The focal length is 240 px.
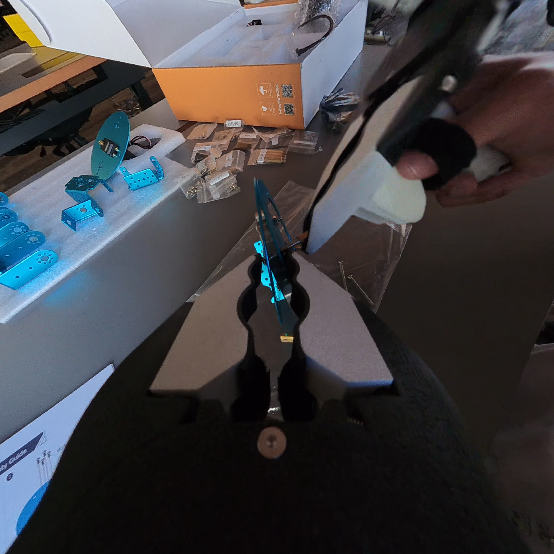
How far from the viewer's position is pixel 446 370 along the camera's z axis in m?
0.189

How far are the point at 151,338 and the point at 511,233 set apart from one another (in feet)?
1.076

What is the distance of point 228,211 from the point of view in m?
0.322

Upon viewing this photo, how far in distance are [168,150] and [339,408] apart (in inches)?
18.87

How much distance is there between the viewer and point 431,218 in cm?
26.5

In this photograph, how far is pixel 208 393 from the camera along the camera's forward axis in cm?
6.3

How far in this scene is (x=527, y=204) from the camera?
0.833 feet

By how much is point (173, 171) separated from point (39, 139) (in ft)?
5.716

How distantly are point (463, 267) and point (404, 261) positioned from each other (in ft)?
0.170

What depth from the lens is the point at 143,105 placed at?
1.300 meters

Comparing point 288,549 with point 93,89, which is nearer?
point 288,549

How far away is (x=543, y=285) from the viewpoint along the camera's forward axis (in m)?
0.209

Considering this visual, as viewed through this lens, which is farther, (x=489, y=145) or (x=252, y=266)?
(x=489, y=145)

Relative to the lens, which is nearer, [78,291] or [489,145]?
[489,145]

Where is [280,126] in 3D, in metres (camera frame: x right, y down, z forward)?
(0.005, -0.254, 0.404)

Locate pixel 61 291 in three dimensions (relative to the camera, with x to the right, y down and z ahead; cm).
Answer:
(-26.9, 1.8, 29.7)

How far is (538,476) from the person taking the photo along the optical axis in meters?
0.158

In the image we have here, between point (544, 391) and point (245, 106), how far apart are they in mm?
504

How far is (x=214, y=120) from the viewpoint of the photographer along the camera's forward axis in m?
0.452

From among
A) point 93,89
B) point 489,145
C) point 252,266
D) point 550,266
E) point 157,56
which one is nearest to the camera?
point 252,266

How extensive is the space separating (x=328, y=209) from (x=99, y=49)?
607 millimetres

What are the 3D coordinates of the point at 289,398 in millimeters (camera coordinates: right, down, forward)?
(11, 100, 195)

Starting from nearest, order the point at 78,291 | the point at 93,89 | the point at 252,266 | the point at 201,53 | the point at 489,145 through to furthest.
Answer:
the point at 252,266
the point at 489,145
the point at 78,291
the point at 201,53
the point at 93,89
